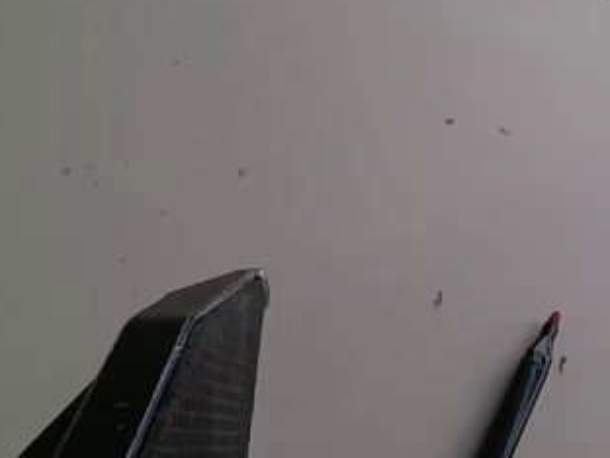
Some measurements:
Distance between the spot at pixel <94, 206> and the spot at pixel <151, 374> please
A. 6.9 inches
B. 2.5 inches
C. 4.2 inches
A
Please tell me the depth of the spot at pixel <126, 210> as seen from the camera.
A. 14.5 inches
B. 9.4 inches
B
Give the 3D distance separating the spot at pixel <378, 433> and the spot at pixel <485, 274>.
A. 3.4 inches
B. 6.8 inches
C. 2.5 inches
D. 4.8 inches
C
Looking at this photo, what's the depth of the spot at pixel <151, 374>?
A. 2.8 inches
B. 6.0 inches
A
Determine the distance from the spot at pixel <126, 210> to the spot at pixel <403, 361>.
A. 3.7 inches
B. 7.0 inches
A
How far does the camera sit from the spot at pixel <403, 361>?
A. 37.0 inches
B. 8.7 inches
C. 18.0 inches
B
